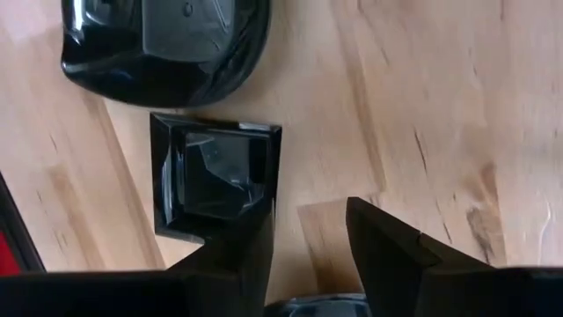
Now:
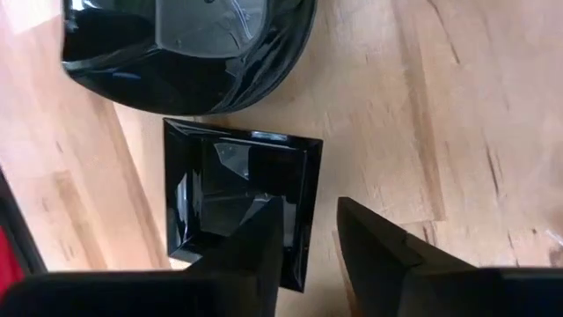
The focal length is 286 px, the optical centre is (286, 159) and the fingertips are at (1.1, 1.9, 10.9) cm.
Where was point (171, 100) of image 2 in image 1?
[156, 96]
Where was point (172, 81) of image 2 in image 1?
[159, 78]
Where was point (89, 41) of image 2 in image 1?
[87, 48]
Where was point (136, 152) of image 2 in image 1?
[126, 143]
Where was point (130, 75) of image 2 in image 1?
[123, 75]
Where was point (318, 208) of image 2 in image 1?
[280, 185]
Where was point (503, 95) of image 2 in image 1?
[423, 89]
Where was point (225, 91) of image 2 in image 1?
[201, 88]
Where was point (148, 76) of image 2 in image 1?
[137, 76]
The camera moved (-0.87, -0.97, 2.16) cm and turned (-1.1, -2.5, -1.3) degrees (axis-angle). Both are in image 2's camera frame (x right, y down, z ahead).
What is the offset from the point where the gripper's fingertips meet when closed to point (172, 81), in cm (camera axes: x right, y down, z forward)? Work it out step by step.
Same point in image 1: (159, 78)
Lens distortion: small
Without the rotation = (159, 78) rotated by (1.1, 2.5, 1.3) degrees = (175, 71)
Shift in y = 71 − 81 = -10 px
Pixels from centre = 71 − 159 = -88 px
Depth = (focal length × move down − pixels from centre × move ahead) ÷ shift = (286 × (-0.97) − (-88) × 2.16) ÷ (-10) = (-277.42 − (-190.08)) ÷ (-10) = -87.34 ÷ (-10) = 8.7 cm
Right of the camera = (x − centre x) × depth ÷ focal length = (172 − 286) × 8.7 ÷ 286 = -3.5 cm
Down from the camera = (y − centre y) × depth ÷ focal length = (81 − 159) × 8.7 ÷ 286 = -2.4 cm
From the fingertips = (right, down, depth) − fingertips = (-3.5, -2.4, 8.7) − (1.1, 1.9, 10.9) = (-4.6, -4.3, -2.2) cm
Is that point where the fingertips would close? no
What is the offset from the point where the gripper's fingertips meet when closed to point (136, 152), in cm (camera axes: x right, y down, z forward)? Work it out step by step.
Same point in image 1: (126, 143)
Lens distortion: small
Without the rotation = (126, 143) rotated by (1.1, 2.5, 1.3) degrees = (142, 135)
Shift in y = 135 − 152 = -17 px
Pixels from centre = 135 − 159 = -24 px
Depth = (focal length × move down − pixels from centre × move ahead) ÷ shift = (286 × (-0.97) − (-24) × 2.16) ÷ (-17) = (-277.42 − (-51.84)) ÷ (-17) = -225.58 ÷ (-17) = 13.3 cm
Right of the camera = (x − centre x) × depth ÷ focal length = (136 − 286) × 13.3 ÷ 286 = -7.0 cm
Down from the camera = (y − centre y) × depth ÷ focal length = (152 − 159) × 13.3 ÷ 286 = -0.3 cm
From the fingertips = (right, down, depth) − fingertips = (-7.0, -0.3, 13.3) − (1.1, 1.9, 10.9) = (-8.1, -2.2, 2.4) cm
Is that point where the fingertips would close? no
